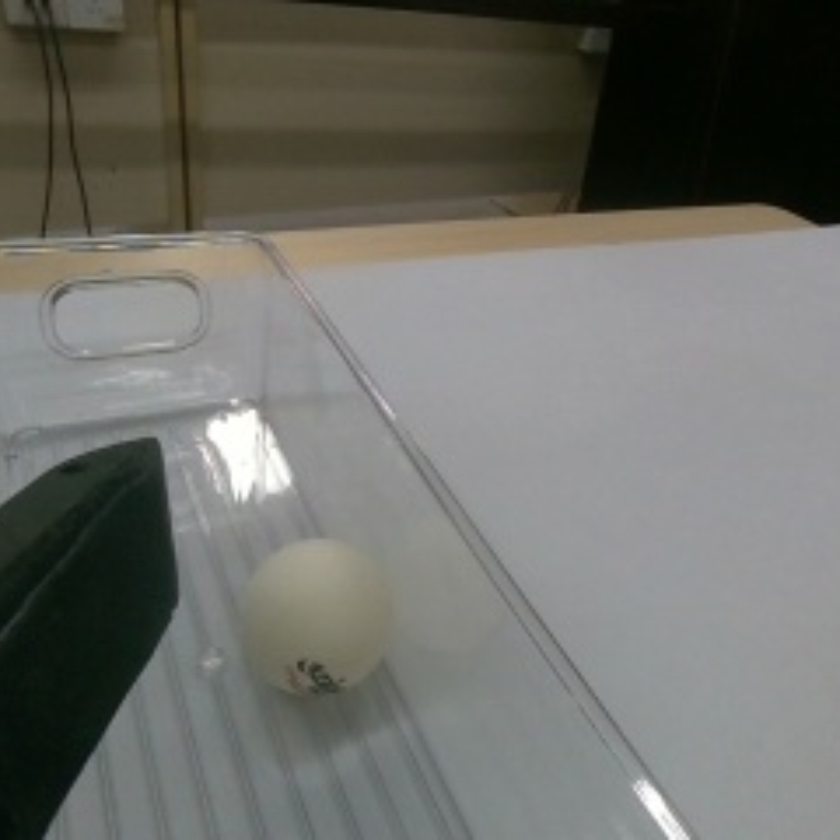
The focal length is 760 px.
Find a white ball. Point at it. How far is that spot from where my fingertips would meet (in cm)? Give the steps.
Where the fingertips would meet: pixel (509, 471), depth ≈ 11.4 cm
White ball: pixel (316, 603), depth ≈ 18.8 cm
Forward = object depth - fingertip depth = 18.8 - 11.4 = 7.4 cm
Right of the fingertips ≈ -4.1 cm
Down from the fingertips ≈ 3.8 cm
Straight-line distance = √(forward² + right² + down²) = √(7.4² + (-4.1)² + 3.8²) = 9.3 cm
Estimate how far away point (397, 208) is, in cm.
171.3
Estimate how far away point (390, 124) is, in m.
1.59
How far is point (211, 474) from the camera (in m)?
0.28
